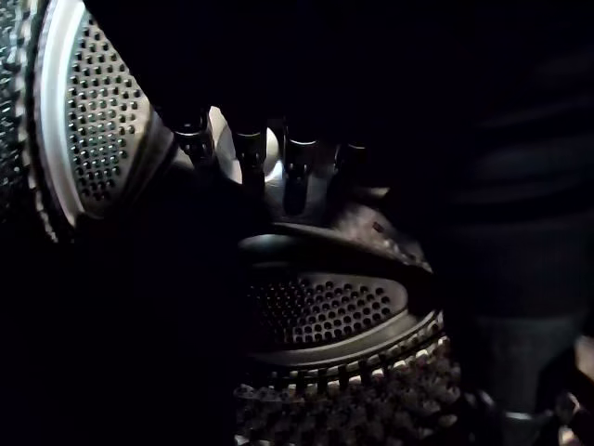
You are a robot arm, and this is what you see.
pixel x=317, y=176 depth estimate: 100 mm
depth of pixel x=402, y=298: 115 mm
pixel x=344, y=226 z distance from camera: 114 mm
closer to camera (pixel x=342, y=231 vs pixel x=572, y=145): Pixel x=572, y=145
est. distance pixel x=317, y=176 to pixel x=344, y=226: 25 mm
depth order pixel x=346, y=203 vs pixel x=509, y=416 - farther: Pixel x=346, y=203
